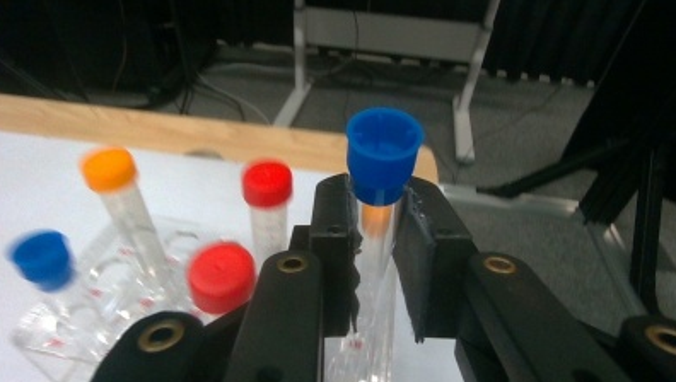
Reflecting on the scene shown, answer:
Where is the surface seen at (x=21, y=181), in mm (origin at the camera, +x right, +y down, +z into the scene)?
(-280, -8, 324)

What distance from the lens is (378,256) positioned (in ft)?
0.30

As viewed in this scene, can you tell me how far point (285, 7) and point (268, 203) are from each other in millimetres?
2100

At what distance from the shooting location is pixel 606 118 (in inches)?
41.04

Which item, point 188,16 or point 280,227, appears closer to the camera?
point 280,227

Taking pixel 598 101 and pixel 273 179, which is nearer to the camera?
pixel 273 179

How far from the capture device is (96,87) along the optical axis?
1447mm

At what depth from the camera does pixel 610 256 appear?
1086 millimetres

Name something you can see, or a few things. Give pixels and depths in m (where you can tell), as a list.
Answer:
- clear plastic rack (62, 333)
- blue cap (383, 144): 0.075 m

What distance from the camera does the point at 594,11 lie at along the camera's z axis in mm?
1709

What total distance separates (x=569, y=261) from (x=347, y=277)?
1227 millimetres

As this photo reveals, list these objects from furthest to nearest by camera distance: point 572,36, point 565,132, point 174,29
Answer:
1. point 572,36
2. point 565,132
3. point 174,29

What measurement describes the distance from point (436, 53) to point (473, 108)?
0.34m

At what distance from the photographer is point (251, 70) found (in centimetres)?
193.5

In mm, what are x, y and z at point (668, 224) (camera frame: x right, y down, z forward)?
(1110, 112, 1241)

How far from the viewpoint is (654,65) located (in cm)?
89.4

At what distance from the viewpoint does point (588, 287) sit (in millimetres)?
1021

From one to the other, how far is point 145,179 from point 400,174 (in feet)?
1.05
